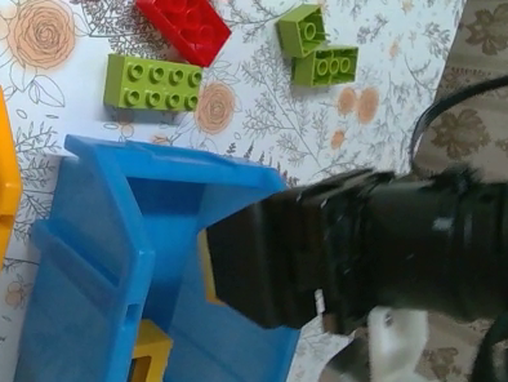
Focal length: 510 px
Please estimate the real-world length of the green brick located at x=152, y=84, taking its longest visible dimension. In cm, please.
It's 6.6 cm long.
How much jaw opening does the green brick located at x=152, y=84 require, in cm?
It's about 3.1 cm across.
